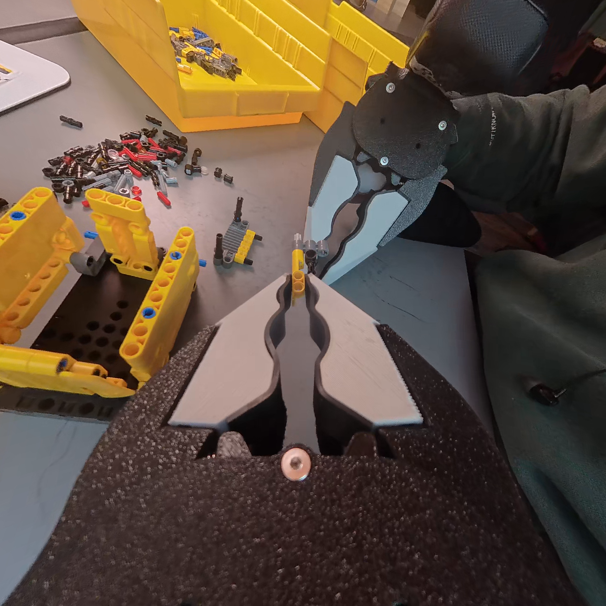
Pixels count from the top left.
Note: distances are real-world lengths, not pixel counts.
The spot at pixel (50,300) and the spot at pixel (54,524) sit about 12.3 cm from each other.
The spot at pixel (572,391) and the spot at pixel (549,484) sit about 6.0 cm from each other.
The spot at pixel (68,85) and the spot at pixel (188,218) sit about 22.0 cm from each other.
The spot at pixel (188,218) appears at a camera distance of 23.0 cm.
